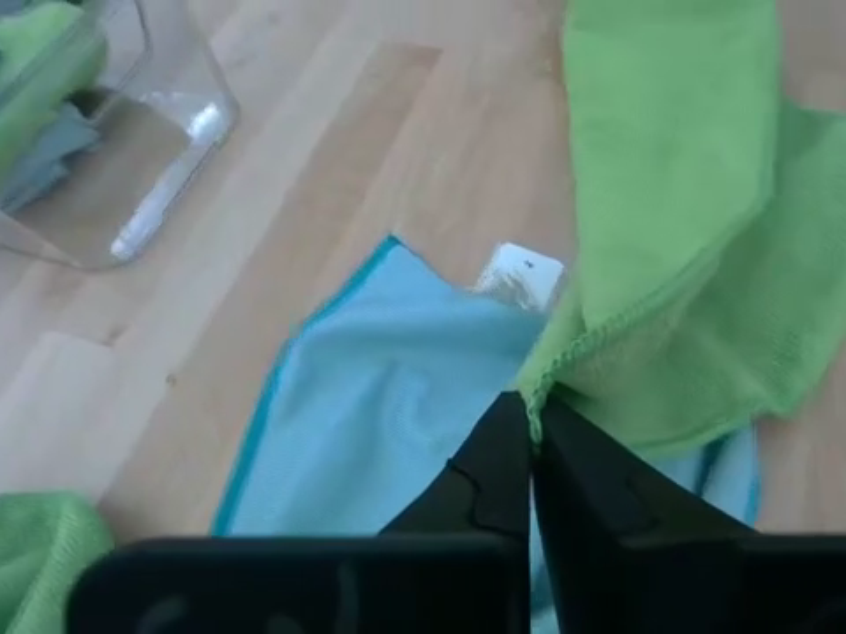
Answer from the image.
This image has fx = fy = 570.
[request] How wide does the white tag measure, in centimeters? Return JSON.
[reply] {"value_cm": 3.6}
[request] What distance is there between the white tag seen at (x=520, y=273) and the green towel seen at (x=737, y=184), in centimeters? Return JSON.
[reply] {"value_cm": 10.3}
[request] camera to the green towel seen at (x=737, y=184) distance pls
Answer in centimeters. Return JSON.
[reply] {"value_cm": 24.6}
